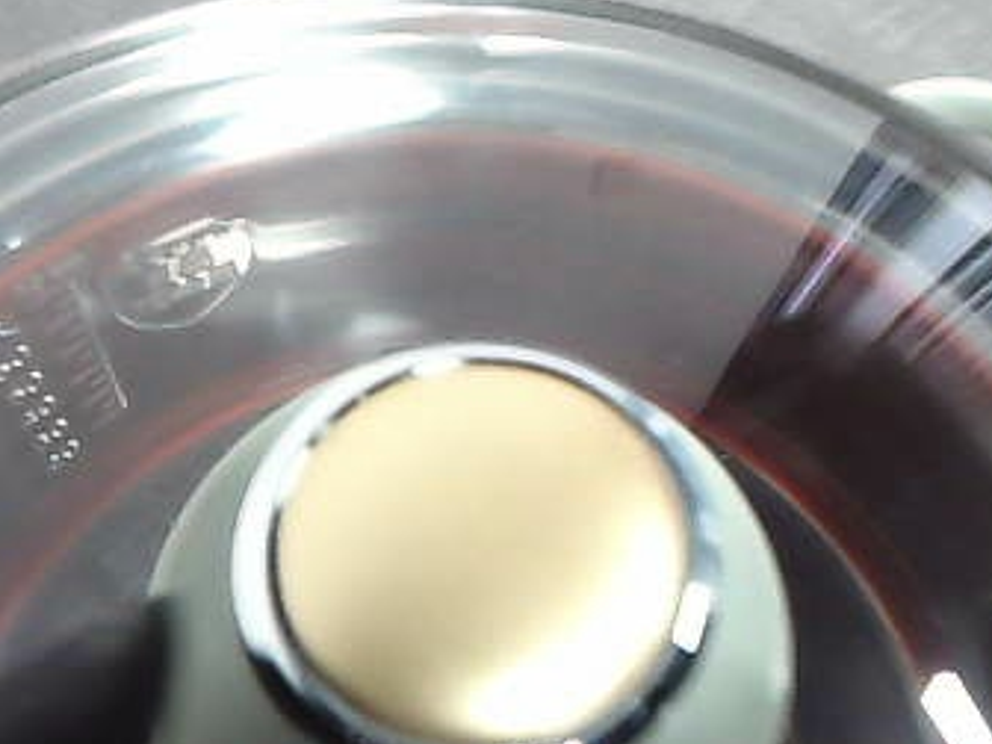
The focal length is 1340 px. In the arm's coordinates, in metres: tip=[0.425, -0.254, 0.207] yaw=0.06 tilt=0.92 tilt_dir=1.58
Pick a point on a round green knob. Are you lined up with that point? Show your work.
Round green knob: pixel (473, 653)
Going straight down, the gripper lands at: (584, 632)
Gap right in the picture ≈ -0.010 m
Gap up in the picture ≈ -0.003 m
Picture right, in the arm's axes = (cos(yaw), sin(yaw)) = (cos(0.06), sin(0.06)) = (0.998, 0.060)
Picture up, in the arm's axes = (-sin(yaw), cos(yaw)) = (-0.060, 0.998)
Move = gap right * picture right + gap up * picture up = -0.010 * (0.998, 0.060) + (-0.003) * (-0.060, 0.998) = (-0.010, -0.004) m
Goal = tip + move = (0.425, -0.254) + (-0.010, -0.004) = (0.415, -0.258) m
Distance to move = sqrt((-0.010)^2 + (-0.004)^2) = 0.011 m
Lined up (within 0.02 m)? 0.011 < 0.02, so yes
